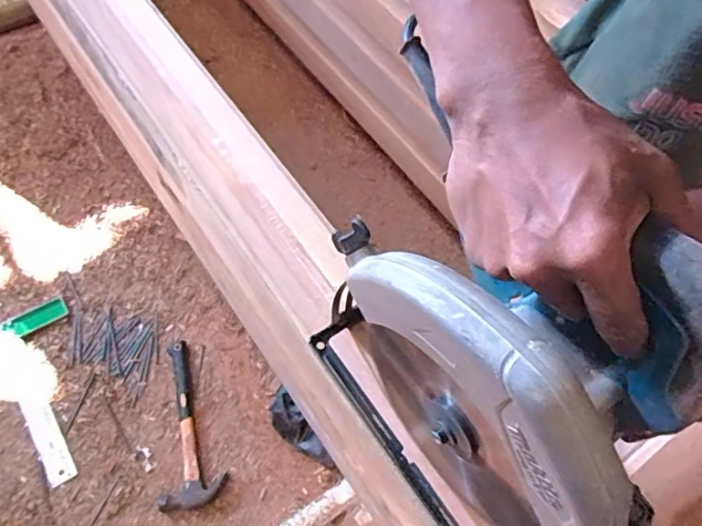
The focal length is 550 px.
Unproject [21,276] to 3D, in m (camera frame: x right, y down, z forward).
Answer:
(-0.633, 0.026, 1.024)

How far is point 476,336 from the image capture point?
233mm

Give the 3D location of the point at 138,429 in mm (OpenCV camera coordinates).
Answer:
(-354, 278, 888)

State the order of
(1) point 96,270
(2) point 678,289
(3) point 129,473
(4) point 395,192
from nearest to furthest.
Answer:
(2) point 678,289 < (3) point 129,473 < (1) point 96,270 < (4) point 395,192

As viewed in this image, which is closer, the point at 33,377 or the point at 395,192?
the point at 33,377

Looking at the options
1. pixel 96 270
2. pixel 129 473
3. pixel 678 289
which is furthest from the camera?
pixel 96 270

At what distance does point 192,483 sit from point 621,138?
804mm

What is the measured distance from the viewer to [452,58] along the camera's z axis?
258mm

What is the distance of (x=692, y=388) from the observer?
24.1 centimetres

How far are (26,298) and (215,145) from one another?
0.70 metres

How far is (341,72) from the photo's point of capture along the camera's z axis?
1.18 metres

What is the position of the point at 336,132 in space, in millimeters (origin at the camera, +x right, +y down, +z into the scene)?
(-34, -295, 1241)

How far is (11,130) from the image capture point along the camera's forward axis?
3.914 feet

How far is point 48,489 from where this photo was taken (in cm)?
83.6

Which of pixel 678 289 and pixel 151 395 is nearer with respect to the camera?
pixel 678 289

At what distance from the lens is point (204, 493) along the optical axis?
836 mm

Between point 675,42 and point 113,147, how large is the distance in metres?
1.07

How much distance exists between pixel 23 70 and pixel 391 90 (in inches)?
34.15

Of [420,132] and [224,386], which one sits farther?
[420,132]

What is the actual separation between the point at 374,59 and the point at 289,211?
2.343 ft

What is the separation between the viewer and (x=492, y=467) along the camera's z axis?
306 millimetres

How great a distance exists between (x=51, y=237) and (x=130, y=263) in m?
0.19

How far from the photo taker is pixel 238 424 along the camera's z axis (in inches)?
35.62
